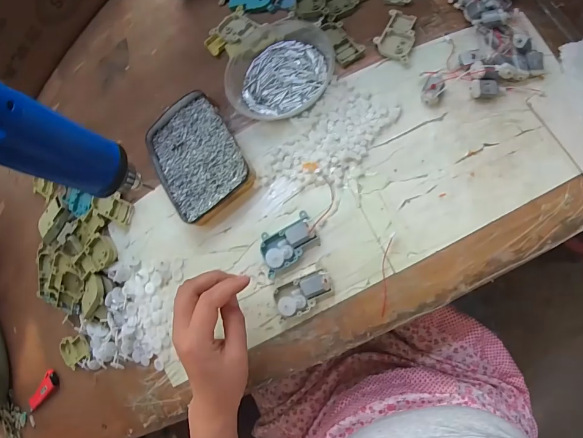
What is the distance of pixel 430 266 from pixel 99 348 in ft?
1.327

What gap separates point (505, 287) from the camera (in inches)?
35.91

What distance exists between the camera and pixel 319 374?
0.482 meters

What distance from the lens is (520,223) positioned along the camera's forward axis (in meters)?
0.321

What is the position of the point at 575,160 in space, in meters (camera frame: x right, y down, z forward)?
(0.289, -0.069, 0.309)

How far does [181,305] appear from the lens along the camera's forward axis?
0.304m

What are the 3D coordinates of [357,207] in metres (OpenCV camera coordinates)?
(0.064, -0.011, 0.363)

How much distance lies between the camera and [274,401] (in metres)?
0.481

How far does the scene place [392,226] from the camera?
0.354 meters

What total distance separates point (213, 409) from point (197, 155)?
0.255 meters

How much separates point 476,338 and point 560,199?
216 millimetres

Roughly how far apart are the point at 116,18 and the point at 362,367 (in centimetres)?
63.3

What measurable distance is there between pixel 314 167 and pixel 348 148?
3.8 centimetres

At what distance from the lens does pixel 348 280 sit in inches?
14.06

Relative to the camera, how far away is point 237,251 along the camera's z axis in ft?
1.273

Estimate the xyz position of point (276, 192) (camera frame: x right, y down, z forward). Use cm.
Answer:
(-1.5, -2.6, 38.5)

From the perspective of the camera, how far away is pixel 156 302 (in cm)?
40.1

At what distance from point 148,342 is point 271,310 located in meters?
0.159
